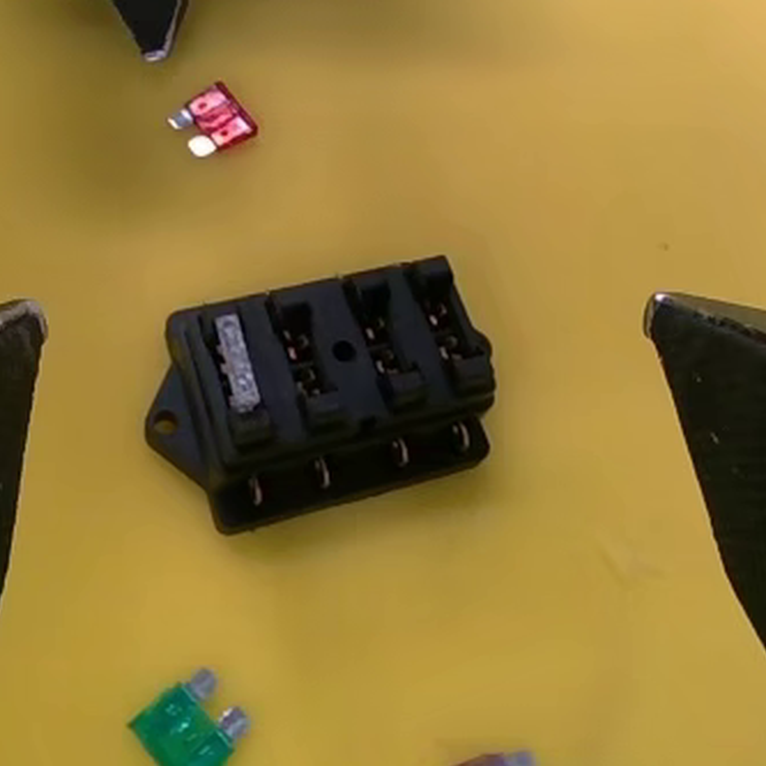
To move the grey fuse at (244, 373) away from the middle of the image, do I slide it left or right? left
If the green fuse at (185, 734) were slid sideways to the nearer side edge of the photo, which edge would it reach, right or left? left
